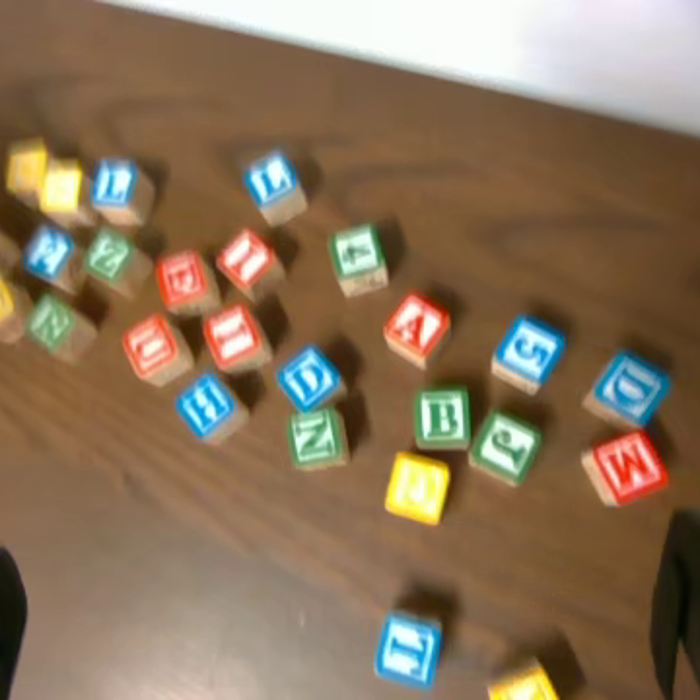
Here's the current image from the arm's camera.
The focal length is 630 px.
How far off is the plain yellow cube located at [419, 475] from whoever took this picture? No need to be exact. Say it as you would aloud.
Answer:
Three hundred fifty-one millimetres.
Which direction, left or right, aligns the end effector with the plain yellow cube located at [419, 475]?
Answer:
Right.
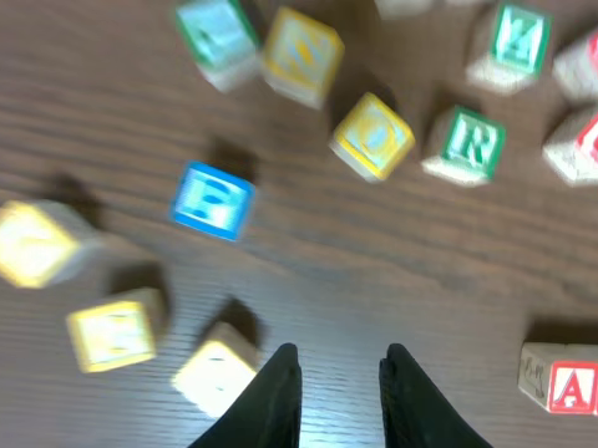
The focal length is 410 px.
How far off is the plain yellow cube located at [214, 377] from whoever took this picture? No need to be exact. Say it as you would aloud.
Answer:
One hundred ninety-nine millimetres.
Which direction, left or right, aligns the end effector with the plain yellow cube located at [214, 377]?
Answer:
Left.
